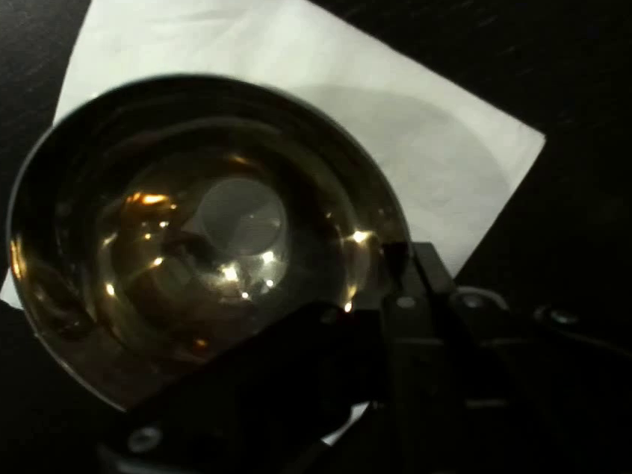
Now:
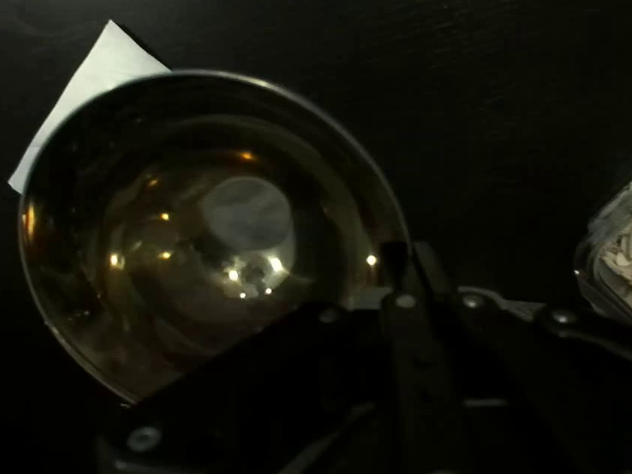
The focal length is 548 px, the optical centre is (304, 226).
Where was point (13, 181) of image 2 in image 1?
out of view
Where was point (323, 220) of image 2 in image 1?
moved
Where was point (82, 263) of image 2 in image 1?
moved
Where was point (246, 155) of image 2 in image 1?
moved
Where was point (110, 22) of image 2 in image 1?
out of view
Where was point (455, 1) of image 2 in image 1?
out of view
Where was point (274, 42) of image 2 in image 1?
out of view
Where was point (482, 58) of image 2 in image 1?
out of view
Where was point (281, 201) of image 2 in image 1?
moved
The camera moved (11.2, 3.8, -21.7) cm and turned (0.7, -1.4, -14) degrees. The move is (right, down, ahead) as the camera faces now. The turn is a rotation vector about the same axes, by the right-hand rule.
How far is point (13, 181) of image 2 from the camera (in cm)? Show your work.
Match in image 1: out of view, so can't triangulate
Estimated depth ≈ 46.2 cm
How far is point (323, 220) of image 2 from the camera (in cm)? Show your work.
Match in image 1: it moved, so can't triangulate
Estimated depth ≈ 20.1 cm
